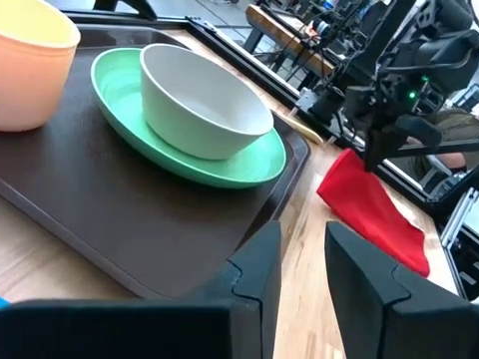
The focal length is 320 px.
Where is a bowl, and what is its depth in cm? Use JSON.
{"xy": [226, 108], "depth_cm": 46.2}
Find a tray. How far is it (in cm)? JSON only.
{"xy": [157, 227], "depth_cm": 28.7}
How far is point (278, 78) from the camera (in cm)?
83.8
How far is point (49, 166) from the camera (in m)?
0.269
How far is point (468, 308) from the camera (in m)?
0.041
